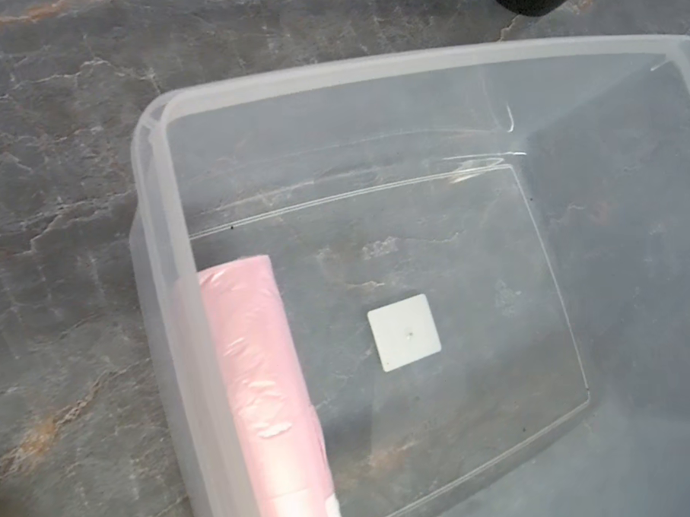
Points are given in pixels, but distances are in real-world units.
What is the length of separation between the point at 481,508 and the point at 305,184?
18.5cm

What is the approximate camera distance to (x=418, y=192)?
0.318m

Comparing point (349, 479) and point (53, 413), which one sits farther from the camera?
point (349, 479)

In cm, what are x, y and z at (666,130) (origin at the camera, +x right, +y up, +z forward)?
(15.5, 5.9, 31.2)

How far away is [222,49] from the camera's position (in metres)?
0.265

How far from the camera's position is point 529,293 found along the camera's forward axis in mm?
348

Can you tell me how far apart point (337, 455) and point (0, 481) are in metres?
0.151

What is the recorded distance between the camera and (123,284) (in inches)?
8.27

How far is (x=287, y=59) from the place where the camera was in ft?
0.944

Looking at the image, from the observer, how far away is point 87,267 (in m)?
0.202

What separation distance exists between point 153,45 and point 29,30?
5.8 cm

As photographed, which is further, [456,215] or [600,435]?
[600,435]

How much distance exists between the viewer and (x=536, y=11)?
1.333 feet

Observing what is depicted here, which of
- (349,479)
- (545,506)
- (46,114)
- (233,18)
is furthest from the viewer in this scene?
(545,506)

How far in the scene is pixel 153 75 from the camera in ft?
0.788

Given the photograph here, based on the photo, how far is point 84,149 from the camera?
0.213 m

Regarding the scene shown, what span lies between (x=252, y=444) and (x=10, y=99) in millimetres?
171

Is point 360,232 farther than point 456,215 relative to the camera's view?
No

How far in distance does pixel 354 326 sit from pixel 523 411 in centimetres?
11.9

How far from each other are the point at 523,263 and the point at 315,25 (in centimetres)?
18.3

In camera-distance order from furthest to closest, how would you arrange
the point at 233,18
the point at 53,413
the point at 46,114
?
the point at 233,18, the point at 46,114, the point at 53,413

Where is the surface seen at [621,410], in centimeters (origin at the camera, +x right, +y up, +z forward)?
(16.5, -9.0, 37.0)

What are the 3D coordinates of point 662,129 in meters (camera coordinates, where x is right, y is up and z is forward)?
(0.153, 0.060, 0.313)
